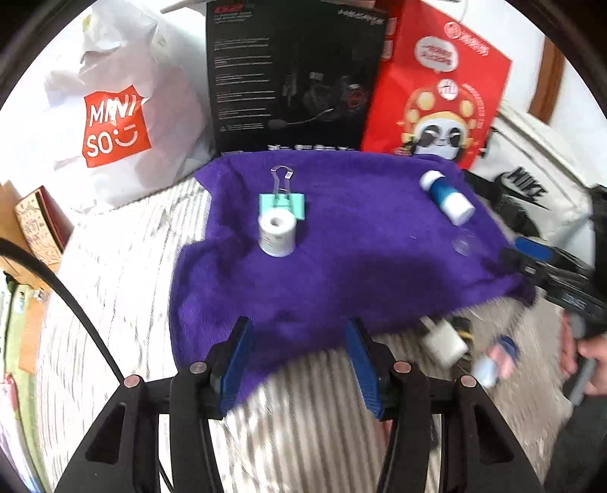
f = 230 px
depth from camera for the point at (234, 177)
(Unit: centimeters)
22.5 cm.
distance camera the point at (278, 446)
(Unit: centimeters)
11.7 cm.
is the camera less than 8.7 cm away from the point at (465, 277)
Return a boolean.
False
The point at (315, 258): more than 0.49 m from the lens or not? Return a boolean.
False
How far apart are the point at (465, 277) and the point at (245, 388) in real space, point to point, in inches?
9.1 in.
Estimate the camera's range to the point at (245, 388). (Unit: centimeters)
13.5 cm.
